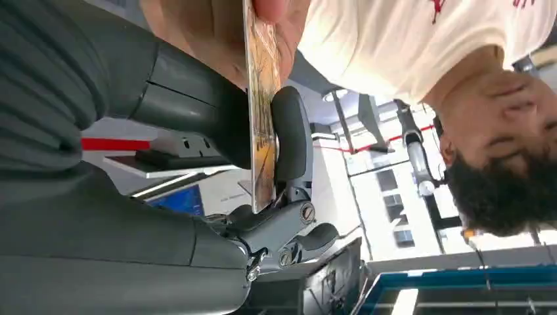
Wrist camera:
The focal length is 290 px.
What's the straight distance from the spot at (471, 47) over to the spot at (213, 161)? I need it in mm. ~823mm
Depth of the spot at (404, 69) from the viewer? I need it in mm. ~535mm
If I'm looking through this camera, how far away is the spot at (379, 21)? I need it in mm. ~486mm
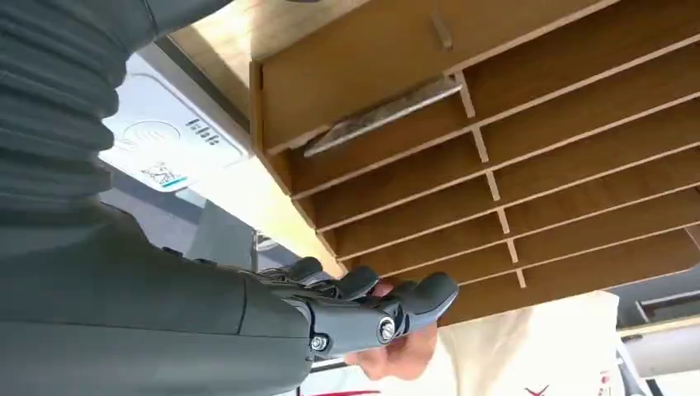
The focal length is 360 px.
What's the straight distance from the spot at (422, 182) over to the spot at (389, 198)? I need it in mm. ~19mm
Depth of the spot at (679, 244) from the viewer? I need it in mm. ~215mm
If I'm looking through this camera, how far away is the spot at (480, 179)? I need it in mm. ~202mm
